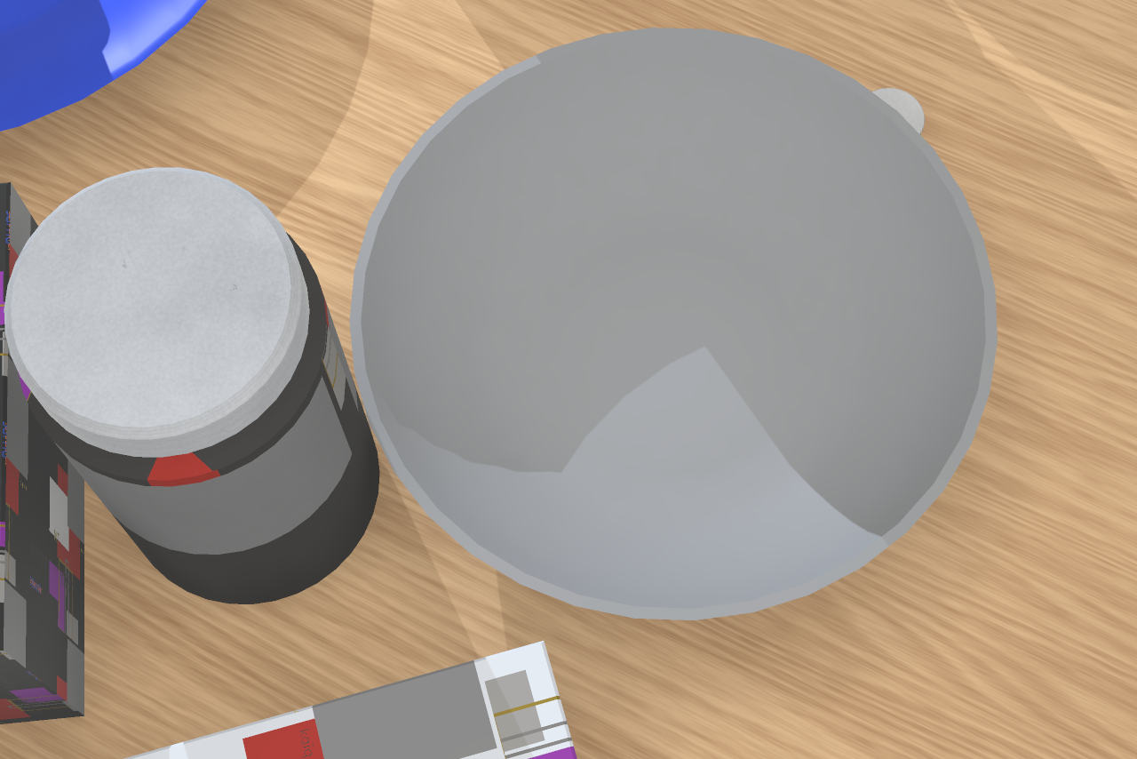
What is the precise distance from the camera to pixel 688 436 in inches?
20.60

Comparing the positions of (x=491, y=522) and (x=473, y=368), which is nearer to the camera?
(x=491, y=522)

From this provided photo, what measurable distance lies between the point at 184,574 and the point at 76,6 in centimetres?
19.0

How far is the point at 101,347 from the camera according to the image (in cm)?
40.3

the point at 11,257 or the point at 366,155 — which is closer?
the point at 11,257

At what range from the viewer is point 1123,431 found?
1.722 ft

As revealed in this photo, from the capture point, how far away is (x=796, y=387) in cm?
52.8

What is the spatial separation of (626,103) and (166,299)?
0.592 ft

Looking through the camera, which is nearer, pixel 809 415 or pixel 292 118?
pixel 809 415

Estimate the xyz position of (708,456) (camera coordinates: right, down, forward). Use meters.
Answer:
(0.038, 0.021, 0.521)

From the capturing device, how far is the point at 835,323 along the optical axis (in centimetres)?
53.4

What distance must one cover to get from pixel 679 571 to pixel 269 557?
10.4 cm

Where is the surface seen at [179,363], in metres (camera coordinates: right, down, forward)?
(-0.081, -0.003, 0.401)

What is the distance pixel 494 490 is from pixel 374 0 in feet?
0.546

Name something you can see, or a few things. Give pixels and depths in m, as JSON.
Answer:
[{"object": "bowl", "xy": [673, 323], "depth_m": 0.536}]

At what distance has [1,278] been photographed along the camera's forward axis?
1.542 feet

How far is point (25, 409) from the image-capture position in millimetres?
474

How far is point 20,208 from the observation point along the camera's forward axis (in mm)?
488
